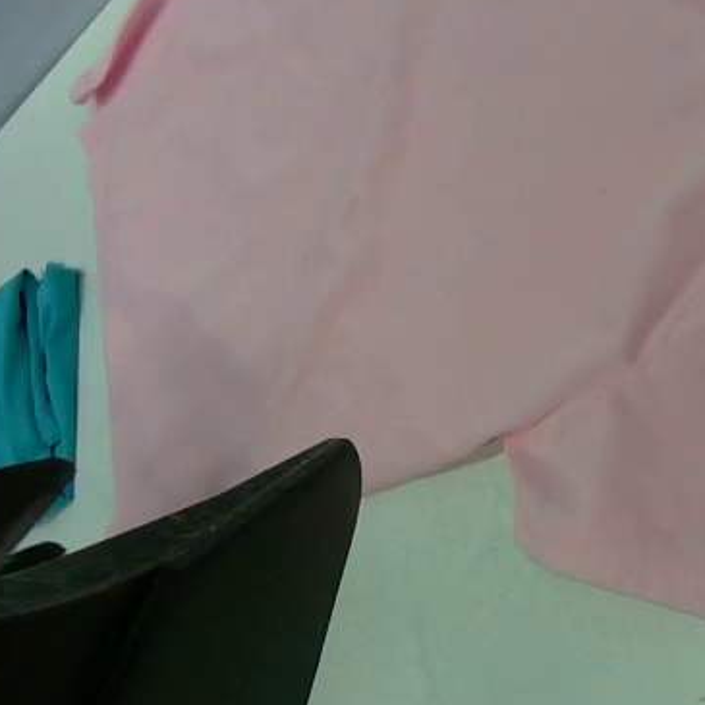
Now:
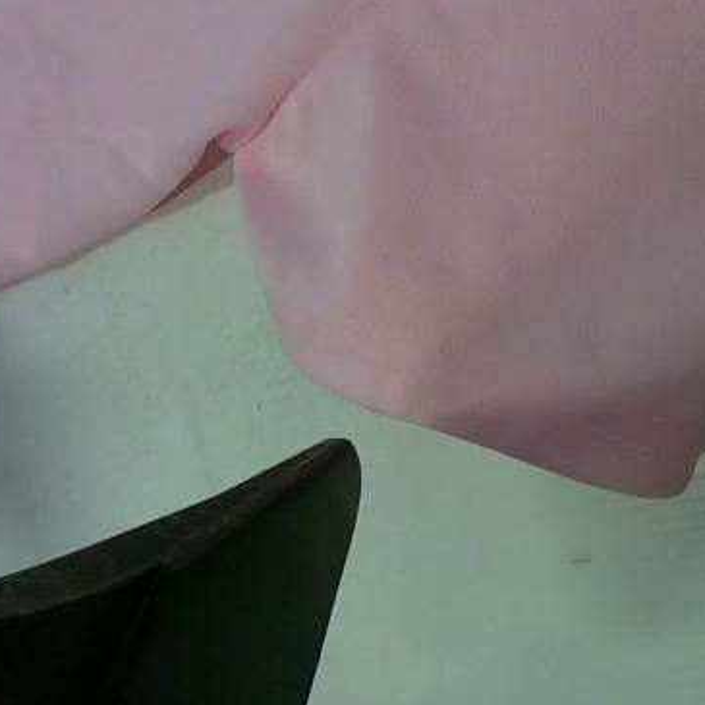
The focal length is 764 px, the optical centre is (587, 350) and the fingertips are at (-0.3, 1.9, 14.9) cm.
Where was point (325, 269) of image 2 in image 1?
[571, 507]
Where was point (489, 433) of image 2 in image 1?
[664, 596]
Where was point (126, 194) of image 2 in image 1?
[423, 460]
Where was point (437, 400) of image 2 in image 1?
[635, 578]
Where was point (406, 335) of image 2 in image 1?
[621, 544]
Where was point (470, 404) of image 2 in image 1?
[654, 580]
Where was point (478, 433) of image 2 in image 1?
[657, 596]
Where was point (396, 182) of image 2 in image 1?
[616, 464]
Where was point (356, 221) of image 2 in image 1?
[587, 484]
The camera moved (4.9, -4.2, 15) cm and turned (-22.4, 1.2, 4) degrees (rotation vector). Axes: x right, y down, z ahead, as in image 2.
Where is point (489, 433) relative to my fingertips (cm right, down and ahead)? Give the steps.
In image 1: (664, 596)
Lens distortion: small
Corrected for the turn = (664, 596) rotated by (22.4, -1.2, -4) degrees = (651, 284)
Parallax in x = 651 - 489 = 162 px
Pixels from centre = 651 - 587 = 64 px
Depth = (focal length * move right - pixels from centre * move ahead) / parallax = (764 * 4.9 - 64 * 15) / 162 = (3743.6 - 960) / 162 = 2783.6 / 162 = 17.2 cm
Right of the camera = (x - centre x) * depth / focal length = (489 - 587) * 17.2 / 764 = -2.2 cm
Down from the camera = (y - centre y) * depth / focal length = (433 - 350) * 17.2 / 764 = 1.9 cm
From the fingertips = (right, down, depth) - fingertips = (-2.2, 1.9, 17.2) - (-0.3, 1.9, 14.9) = (-1.9, 0.0, 2.3) cm
Would the fingertips close on that exact spot? maybe
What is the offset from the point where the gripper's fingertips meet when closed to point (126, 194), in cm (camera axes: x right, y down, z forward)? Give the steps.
In image 1: (423, 460)
Lens distortion: small
Corrected for the turn = (423, 460) rotated by (22.4, -1.2, -4) degrees = (400, 169)
Parallax in x = 400 - 126 = 274 px
Pixels from centre = 400 - 587 = -187 px
Depth = (focal length * move right - pixels from centre * move ahead) / parallax = (764 * 4.9 - (-187) * 15) / 274 = (3743.6 - (-2805)) / 274 = 6548.6 / 274 = 23.9 cm
Right of the camera ≈ -14.6 cm
Down from the camera ≈ -5.0 cm
From the fingertips = (right, down, depth) - fingertips = (-14.6, -5.0, 23.9) - (-0.3, 1.9, 14.9) = (-14.3, -6.9, 9.0) cm
Would the fingertips close on that exact spot? no
